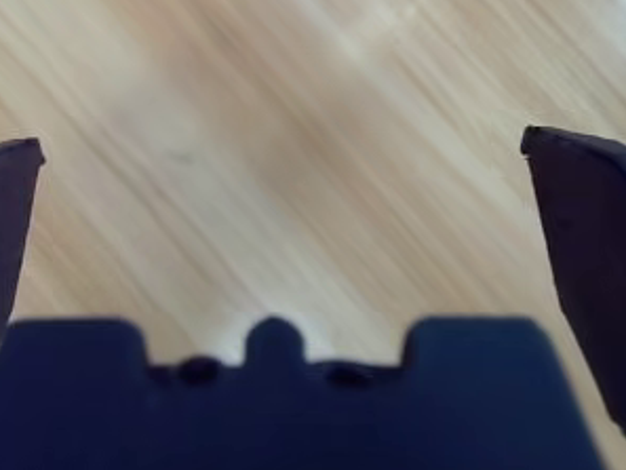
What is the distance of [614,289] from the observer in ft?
0.308

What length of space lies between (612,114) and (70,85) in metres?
0.288

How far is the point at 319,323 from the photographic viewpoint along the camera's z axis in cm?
31.3

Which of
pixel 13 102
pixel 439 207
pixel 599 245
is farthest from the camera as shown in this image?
pixel 439 207

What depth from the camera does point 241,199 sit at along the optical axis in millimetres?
310

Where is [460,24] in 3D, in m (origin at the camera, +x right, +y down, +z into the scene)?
(0.080, -0.115, 0.336)

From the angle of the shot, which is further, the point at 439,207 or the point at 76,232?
the point at 439,207

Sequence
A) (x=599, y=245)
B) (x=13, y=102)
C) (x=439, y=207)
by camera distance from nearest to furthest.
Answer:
(x=599, y=245) < (x=13, y=102) < (x=439, y=207)

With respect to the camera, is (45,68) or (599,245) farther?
(45,68)

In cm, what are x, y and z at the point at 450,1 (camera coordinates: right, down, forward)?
(7.5, -12.8, 33.6)

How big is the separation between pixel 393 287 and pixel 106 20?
19.8cm

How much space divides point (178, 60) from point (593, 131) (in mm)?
226

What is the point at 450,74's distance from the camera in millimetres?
334

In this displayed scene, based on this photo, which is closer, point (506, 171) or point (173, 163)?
point (173, 163)

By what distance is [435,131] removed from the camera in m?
0.330

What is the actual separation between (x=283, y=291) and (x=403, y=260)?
0.063 metres

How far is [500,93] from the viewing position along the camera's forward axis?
1.110 ft

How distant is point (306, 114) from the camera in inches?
12.52

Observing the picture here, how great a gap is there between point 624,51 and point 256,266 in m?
0.238

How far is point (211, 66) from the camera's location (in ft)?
1.018

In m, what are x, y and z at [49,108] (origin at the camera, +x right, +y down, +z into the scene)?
(-0.129, -0.062, 0.294)

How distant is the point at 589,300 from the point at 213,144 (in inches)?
9.21

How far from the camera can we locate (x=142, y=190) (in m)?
0.301
